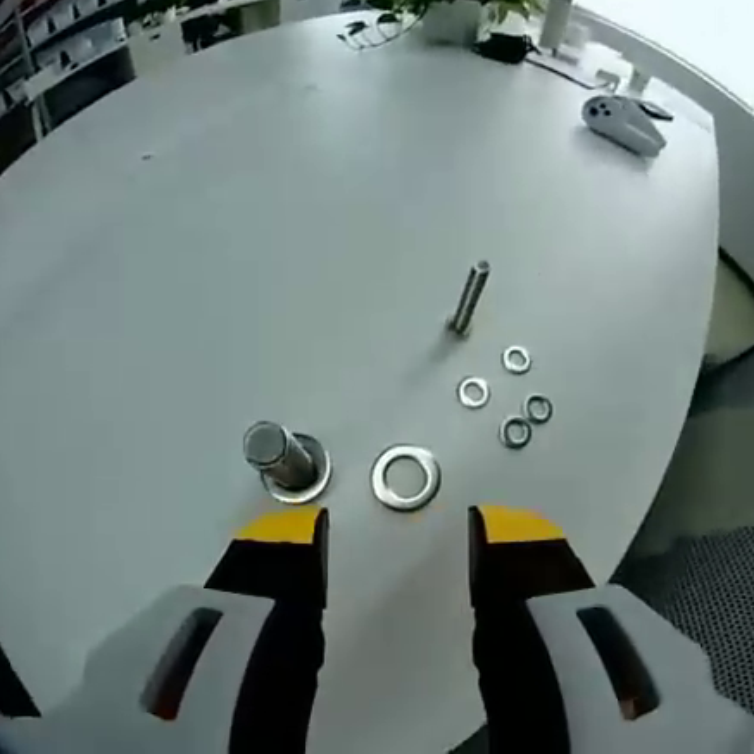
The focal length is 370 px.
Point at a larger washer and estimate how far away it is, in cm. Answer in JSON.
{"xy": [397, 502], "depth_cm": 17.9}
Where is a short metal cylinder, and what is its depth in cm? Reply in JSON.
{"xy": [275, 452], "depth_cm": 12.4}
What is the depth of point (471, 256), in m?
0.265
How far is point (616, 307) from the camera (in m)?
0.250
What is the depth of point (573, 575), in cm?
6.4
